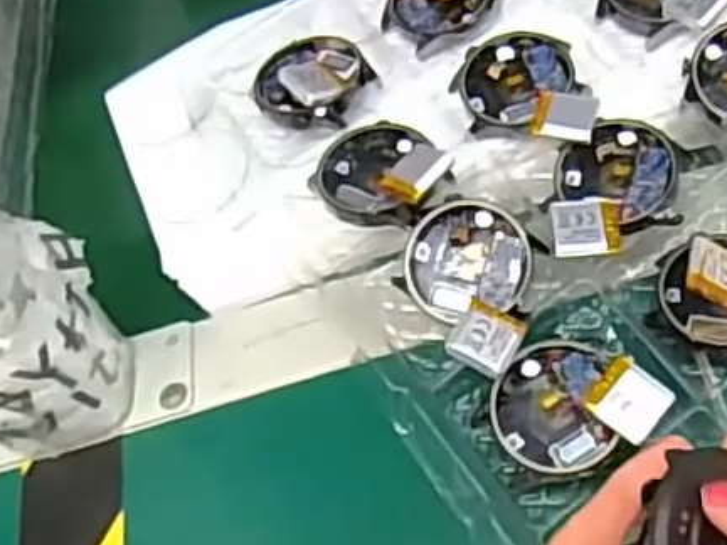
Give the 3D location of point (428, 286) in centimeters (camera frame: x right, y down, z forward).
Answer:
(2.3, 0.5, 37.0)

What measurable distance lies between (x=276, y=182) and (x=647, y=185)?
14.5 centimetres

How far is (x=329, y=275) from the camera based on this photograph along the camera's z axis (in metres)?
0.378

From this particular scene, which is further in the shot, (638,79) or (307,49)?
(307,49)

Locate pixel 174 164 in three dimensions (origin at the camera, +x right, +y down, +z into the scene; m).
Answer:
(-0.075, -0.044, 0.429)

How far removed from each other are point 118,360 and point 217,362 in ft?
0.119

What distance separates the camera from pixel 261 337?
41.9 cm

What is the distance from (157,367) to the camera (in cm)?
42.1

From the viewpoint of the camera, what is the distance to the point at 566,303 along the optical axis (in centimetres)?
36.3

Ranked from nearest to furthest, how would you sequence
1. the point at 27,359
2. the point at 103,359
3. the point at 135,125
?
the point at 27,359
the point at 103,359
the point at 135,125

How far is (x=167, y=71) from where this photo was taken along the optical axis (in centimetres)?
45.8

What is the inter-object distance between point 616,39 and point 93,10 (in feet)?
1.240

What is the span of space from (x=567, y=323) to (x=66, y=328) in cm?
17.2

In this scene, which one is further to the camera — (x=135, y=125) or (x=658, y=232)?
(x=135, y=125)

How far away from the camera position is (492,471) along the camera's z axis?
340 mm

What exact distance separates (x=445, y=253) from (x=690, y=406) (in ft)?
0.335

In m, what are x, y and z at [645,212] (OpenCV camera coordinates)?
(0.100, -0.021, 0.359)

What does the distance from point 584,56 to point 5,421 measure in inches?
9.79

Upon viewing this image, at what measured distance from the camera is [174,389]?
1.358 ft

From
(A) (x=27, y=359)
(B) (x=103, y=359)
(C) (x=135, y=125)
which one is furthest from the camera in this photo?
(C) (x=135, y=125)

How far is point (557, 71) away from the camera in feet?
1.291

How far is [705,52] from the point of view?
0.380m
